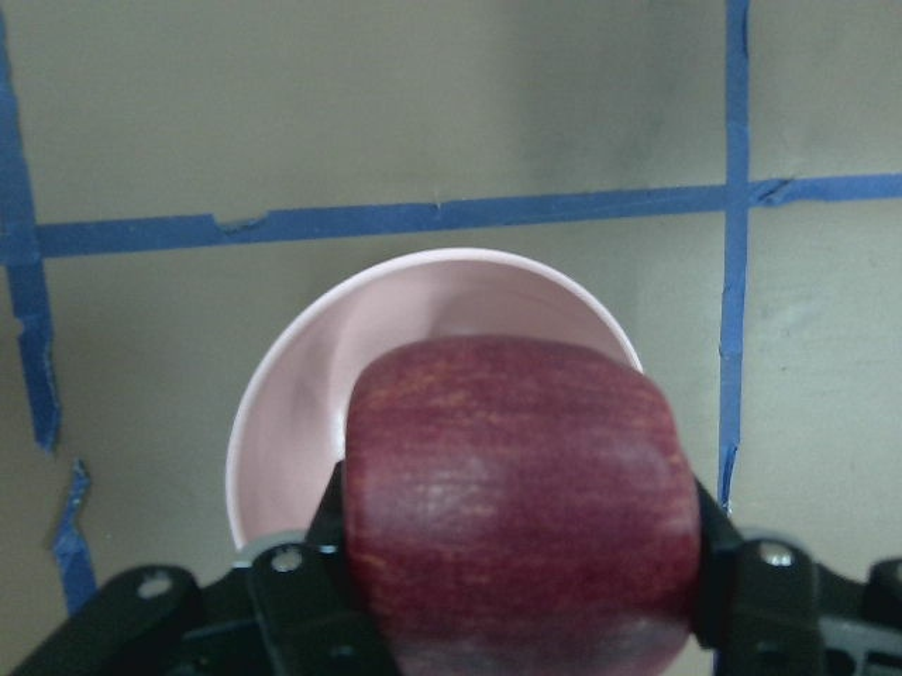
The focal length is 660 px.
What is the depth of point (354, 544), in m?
0.112
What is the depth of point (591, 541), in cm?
11.2
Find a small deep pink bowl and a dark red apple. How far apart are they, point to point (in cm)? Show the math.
Small deep pink bowl: pixel (440, 292), depth ≈ 22.0 cm
Dark red apple: pixel (522, 500), depth ≈ 11.2 cm
Offset in the image plane ≈ 4.6 cm
Depth offset = 22.0 − 11.2 = 10.8 cm
Straight-line distance = √(offset in the image plane² + depth offset²) = √(4.6² + 10.8²) = 11.7 cm
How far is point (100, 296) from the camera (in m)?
0.200
